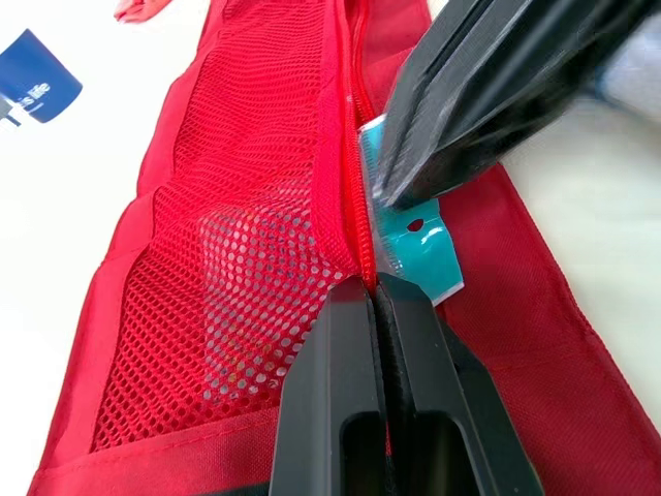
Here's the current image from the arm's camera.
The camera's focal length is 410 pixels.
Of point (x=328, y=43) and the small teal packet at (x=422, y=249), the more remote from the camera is point (x=328, y=43).
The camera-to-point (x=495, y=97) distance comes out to 8 centimetres.
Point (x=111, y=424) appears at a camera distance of 12 centimetres.
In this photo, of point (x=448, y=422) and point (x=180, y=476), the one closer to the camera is point (x=448, y=422).
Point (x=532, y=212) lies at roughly 11 centimetres from the camera.
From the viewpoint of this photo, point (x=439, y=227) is 10 centimetres away.
